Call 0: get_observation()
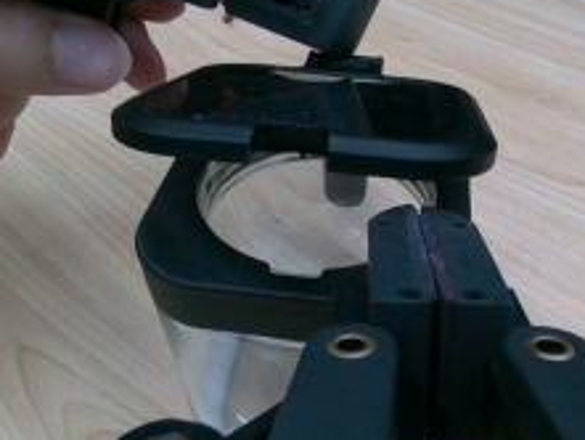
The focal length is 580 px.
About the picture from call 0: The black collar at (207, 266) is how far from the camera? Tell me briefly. 12 centimetres.
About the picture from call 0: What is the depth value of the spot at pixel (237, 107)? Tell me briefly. I'd say 14 centimetres.
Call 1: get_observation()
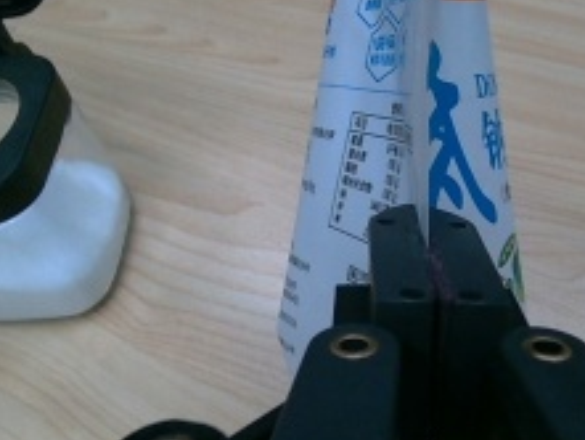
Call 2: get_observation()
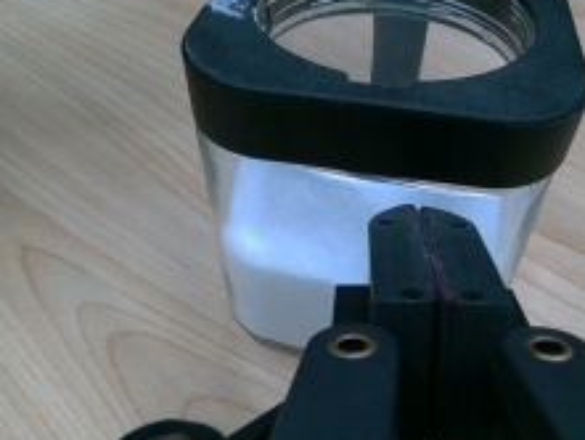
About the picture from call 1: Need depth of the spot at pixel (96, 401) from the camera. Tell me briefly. It's about 23 centimetres away.
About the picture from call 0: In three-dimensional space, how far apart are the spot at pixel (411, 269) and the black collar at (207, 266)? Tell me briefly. Looks like 5 centimetres.
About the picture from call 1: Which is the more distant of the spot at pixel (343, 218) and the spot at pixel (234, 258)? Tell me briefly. That would be the spot at pixel (234, 258).
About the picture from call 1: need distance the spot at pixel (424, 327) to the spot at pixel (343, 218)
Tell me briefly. roughly 7 centimetres
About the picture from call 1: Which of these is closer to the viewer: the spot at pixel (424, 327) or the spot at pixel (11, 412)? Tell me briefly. The closer one is the spot at pixel (424, 327).
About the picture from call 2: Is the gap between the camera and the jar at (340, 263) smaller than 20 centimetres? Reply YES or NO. YES
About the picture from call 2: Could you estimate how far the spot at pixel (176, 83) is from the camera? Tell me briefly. Estimated at 25 centimetres.
